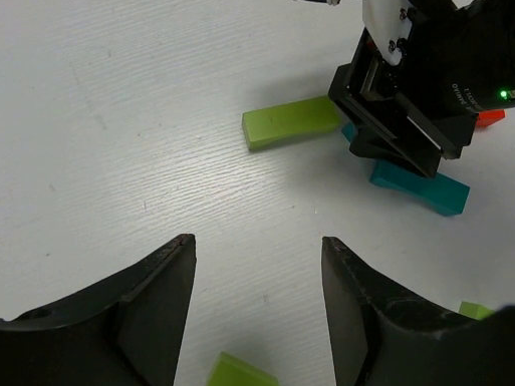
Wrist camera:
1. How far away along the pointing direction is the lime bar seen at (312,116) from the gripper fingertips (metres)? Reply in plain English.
The fingertips would draw even with the lime bar seen at (312,116) after a forward move of 0.170m.
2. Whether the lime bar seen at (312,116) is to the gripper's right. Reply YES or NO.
YES
